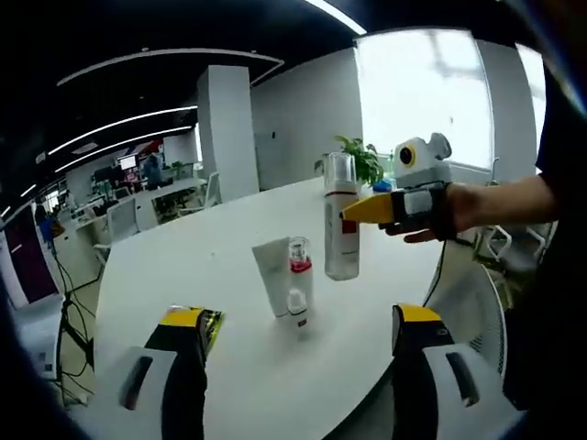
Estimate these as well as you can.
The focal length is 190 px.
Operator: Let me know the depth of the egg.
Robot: There isn't an egg in this view.
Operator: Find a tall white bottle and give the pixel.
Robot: (341, 233)
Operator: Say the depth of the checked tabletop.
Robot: No checked tabletop in view, so I can't say.
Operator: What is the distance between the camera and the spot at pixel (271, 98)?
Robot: Somewhere near 3169 mm.
